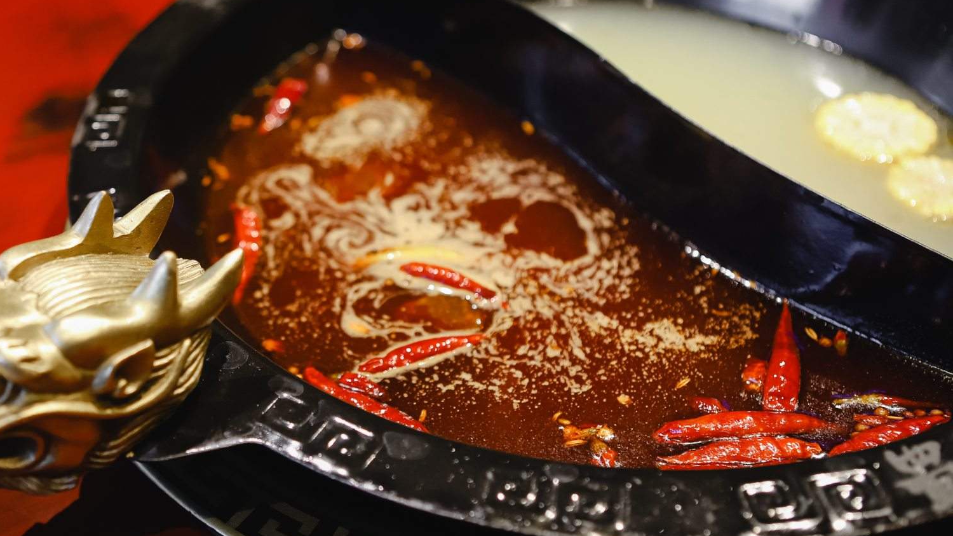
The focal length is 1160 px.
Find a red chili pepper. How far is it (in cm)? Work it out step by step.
Pixel: (737, 425)
Endpoints: (653, 433), (831, 424)
Size in pixels = sqrt((831 - 653)^2 + (433 - 424)^2) = 178 px
Actual size: about 5.5 cm
Distance = focal length * actual size / size in pixels = 1160 * 5.5 / 178 = 35.8 cm
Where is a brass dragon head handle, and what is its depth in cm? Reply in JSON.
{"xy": [25, 364], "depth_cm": 27.4}
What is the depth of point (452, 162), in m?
0.476
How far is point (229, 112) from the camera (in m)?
0.497
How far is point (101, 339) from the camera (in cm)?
28.0
